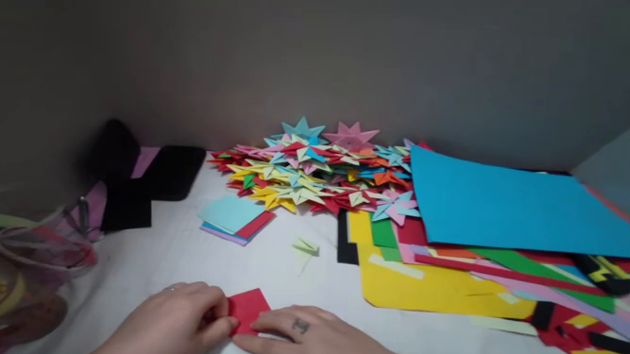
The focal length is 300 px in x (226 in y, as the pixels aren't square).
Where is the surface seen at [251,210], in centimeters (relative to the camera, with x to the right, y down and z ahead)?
(-8.8, 6.2, 40.3)

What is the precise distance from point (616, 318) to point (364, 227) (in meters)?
0.288

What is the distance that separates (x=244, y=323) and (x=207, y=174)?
0.315 m

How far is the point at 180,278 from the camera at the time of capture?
0.292 metres

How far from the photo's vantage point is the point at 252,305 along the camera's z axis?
27.9cm

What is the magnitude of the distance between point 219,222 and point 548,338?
394 mm

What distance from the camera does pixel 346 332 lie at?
0.239 m

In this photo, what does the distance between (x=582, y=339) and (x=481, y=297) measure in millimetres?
100

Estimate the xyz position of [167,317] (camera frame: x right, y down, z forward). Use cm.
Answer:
(-11.6, 14.7, 19.7)

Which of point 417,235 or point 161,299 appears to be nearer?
point 161,299

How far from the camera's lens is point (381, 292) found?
0.319 metres

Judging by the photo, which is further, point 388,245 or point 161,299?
point 388,245

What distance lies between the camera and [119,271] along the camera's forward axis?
28.7cm

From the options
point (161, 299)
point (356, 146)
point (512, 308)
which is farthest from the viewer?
point (356, 146)

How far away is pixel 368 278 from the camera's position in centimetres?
33.4

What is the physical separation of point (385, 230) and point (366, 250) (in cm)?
5.6

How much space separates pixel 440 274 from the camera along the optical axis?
350 millimetres

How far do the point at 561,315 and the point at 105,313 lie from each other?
48.0 centimetres

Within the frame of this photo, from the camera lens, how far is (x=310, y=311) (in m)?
0.259

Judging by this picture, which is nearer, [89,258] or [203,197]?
[89,258]

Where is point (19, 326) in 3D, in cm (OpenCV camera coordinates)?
(-24.4, 16.1, 18.2)

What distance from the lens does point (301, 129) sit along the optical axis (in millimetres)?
512

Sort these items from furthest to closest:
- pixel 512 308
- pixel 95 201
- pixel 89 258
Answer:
pixel 95 201 → pixel 512 308 → pixel 89 258
